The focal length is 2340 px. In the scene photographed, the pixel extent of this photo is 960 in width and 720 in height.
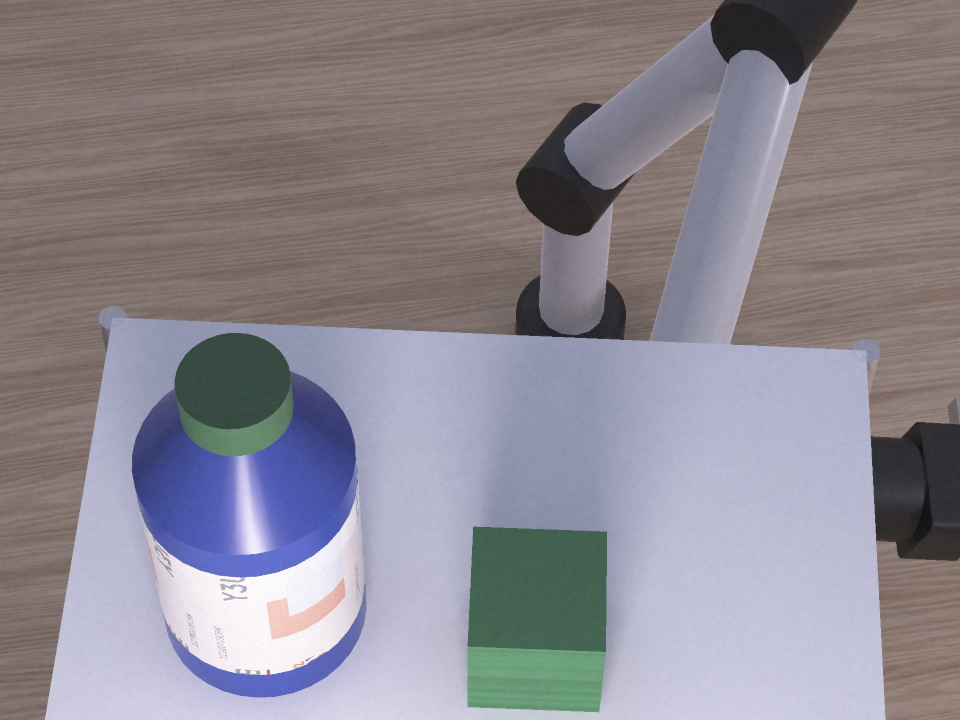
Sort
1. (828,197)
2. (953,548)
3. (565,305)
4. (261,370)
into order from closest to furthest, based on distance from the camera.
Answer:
(261,370) → (953,548) → (565,305) → (828,197)

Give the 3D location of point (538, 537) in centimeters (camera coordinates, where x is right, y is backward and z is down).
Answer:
(1.7, -67.7, 5.1)

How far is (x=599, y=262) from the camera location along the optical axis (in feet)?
4.62

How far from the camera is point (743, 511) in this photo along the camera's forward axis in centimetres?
72.7

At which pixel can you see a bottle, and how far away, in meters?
(252, 519), 0.616 meters

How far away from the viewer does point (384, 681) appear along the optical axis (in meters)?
0.69

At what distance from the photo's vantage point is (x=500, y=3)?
1.66m

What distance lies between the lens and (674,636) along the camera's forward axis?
27.66 inches

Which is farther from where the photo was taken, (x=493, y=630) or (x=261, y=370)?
(x=493, y=630)

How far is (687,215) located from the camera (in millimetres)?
1187

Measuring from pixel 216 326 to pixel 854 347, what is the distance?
0.21m

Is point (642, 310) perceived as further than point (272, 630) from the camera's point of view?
Yes

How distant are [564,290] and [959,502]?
0.970 ft

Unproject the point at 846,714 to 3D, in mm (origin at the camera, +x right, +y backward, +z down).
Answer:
(108, -688, 104)

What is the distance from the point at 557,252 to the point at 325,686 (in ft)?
2.39

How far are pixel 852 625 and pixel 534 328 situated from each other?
769mm

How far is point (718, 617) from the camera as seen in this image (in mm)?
706

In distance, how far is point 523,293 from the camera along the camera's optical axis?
4.857ft
